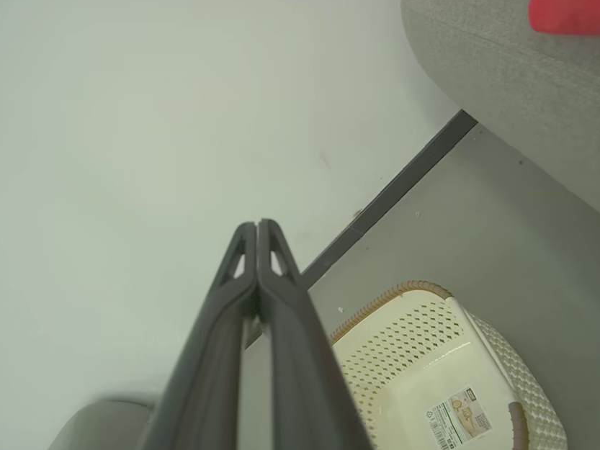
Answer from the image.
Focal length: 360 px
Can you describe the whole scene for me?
A dark gripper with two fingers reaches into view in front of a plain pale wall and a grey floor, with a dark strip running along where they meet. A cream basket with a woven-look, perforated side and tan trim sits on the floor, with a printed label inside it. A rounded grey upholstered piece with something red on it is in the upper right, and another grey rounded shape shows at the lower left.
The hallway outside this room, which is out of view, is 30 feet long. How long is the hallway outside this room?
30 feet
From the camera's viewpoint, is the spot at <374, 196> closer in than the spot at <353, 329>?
Nope.
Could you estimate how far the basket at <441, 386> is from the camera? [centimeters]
53.1
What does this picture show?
It shows a gripper's view of a cream basket on a grey floor beside a pale wall, with a grey upholstered piece nearby.
